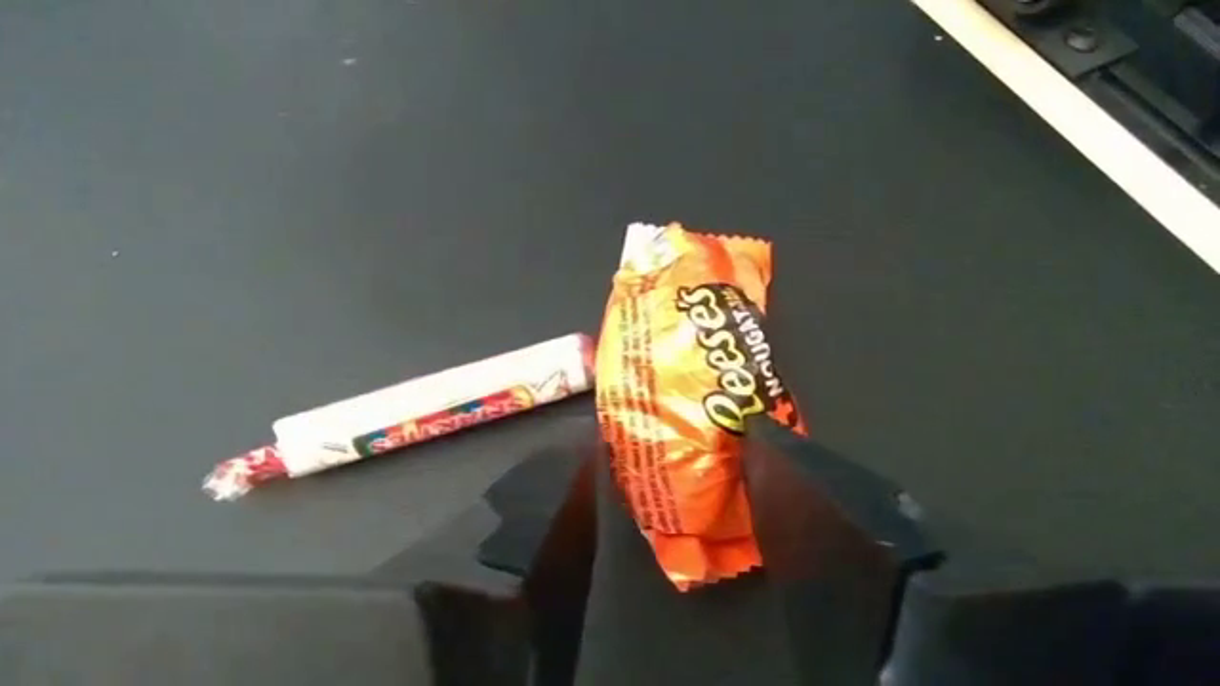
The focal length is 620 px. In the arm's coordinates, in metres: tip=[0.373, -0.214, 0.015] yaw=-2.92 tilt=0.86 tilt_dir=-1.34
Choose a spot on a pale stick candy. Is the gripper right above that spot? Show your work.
Pale stick candy: at (429, 418)
Going straight down, the gripper lands at: (672, 456)
Gap right in the picture: about -0.048 m
Gap up in the picture: about 0.013 m
Picture right, in the arm's axes = (cos(yaw), sin(yaw)) = (cos(-2.92), sin(-2.92)) = (-0.976, -0.220)
Picture up, in the arm's axes = (-sin(yaw), cos(yaw)) = (0.220, -0.976)
Move = gap right * picture right + gap up * picture up = -0.048 * (-0.976, -0.220) + 0.013 * (0.220, -0.976) = (0.050, -0.002) m
Goal = tip + move = (0.373, -0.214) + (0.050, -0.002) = (0.423, -0.216) m
Length of the move = sqrt(0.050^2 + (-0.002)^2) = 0.050 m
Lined up (within 0.02 m)? 0.050 >= 0.02, so no
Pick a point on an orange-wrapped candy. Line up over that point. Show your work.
Orange-wrapped candy: at (685, 389)
Going straight down, the gripper lands at: (672, 456)
Gap right in the picture: about 0.002 m
Gap up in the picture: about 0.011 m
Picture right, in the arm's axes = (cos(yaw), sin(yaw)) = (cos(-2.92), sin(-2.92)) = (-0.976, -0.220)
Picture up, in the arm's axes = (-sin(yaw), cos(yaw)) = (0.220, -0.976)
Move = gap right * picture right + gap up * picture up = 0.002 * (-0.976, -0.220) + 0.011 * (0.220, -0.976) = (0.000, -0.011) m
Goal = tip + move = (0.373, -0.214) + (0.000, -0.011) = (0.373, -0.225) m
Length of the move = sqrt(0.000^2 + (-0.011)^2) = 0.011 m
Lined up before moving (within 0.02 m)? 0.011 < 0.02, so yes
